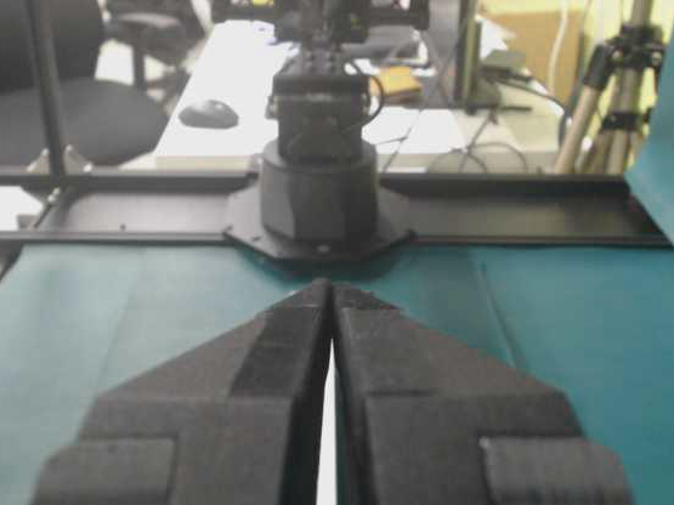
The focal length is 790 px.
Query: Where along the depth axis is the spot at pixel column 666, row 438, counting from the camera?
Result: approx. 544 mm
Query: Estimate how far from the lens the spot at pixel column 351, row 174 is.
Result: approx. 682 mm
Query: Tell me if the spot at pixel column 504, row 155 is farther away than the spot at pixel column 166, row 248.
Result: yes
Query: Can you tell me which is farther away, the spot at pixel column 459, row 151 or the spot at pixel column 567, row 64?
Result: the spot at pixel column 567, row 64
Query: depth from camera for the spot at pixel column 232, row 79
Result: approx. 1400 mm
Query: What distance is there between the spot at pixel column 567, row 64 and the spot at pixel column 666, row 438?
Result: approx. 2263 mm
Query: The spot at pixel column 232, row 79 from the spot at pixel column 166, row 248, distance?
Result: approx. 706 mm
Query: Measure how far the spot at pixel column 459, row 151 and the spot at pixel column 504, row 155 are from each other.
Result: approx. 92 mm
